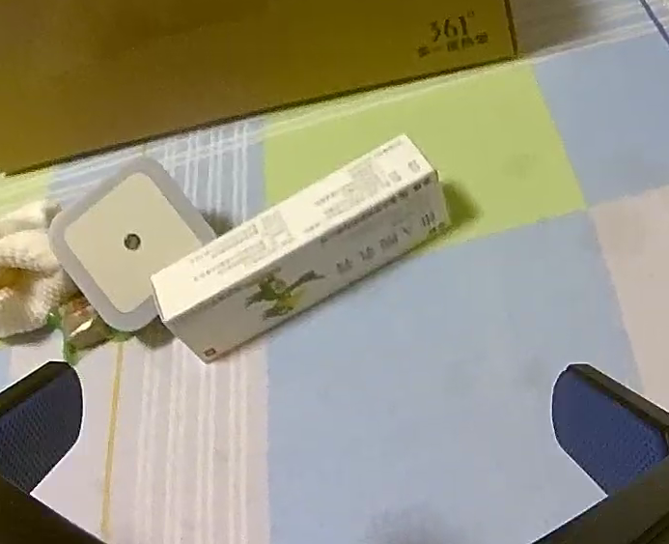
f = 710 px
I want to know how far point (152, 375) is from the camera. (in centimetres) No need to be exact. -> 32 centimetres
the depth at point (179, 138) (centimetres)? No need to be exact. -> 40 centimetres
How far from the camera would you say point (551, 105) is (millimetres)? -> 332 millimetres
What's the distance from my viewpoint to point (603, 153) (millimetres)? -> 310 millimetres
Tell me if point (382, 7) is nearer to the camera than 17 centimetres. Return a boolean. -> false
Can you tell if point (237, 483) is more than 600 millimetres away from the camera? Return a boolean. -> false
